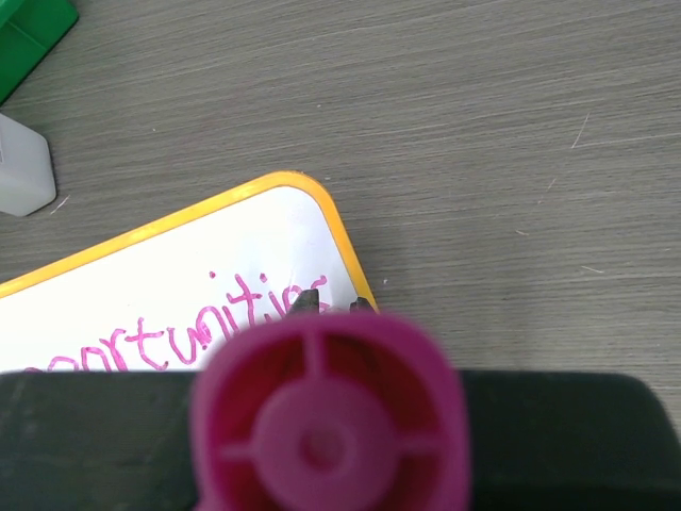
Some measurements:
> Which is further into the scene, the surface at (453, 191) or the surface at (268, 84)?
the surface at (268, 84)
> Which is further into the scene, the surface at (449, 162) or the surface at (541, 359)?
the surface at (449, 162)
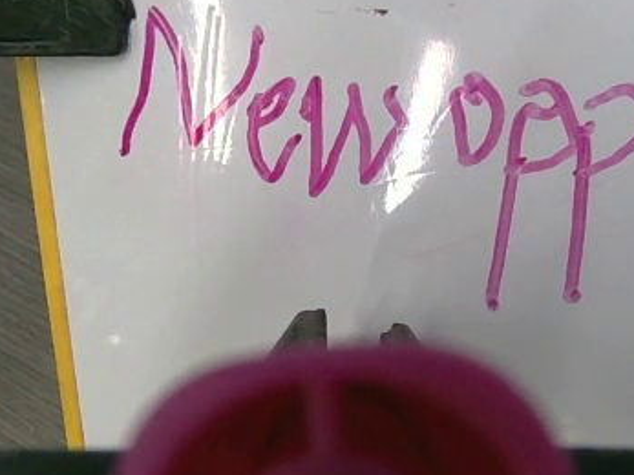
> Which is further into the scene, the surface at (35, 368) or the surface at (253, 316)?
the surface at (35, 368)
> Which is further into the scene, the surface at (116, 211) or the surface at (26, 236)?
the surface at (26, 236)
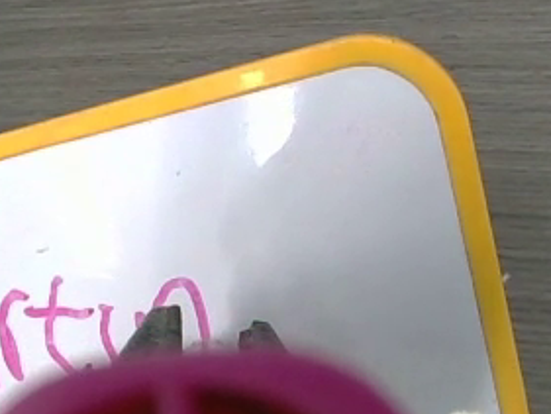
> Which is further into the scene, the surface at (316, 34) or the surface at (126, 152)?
the surface at (316, 34)
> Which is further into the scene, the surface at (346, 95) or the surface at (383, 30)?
the surface at (383, 30)
